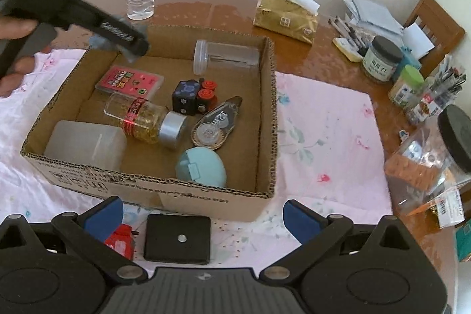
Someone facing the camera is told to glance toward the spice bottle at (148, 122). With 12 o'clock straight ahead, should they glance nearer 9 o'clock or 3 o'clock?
3 o'clock
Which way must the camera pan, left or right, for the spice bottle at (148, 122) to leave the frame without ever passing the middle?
right
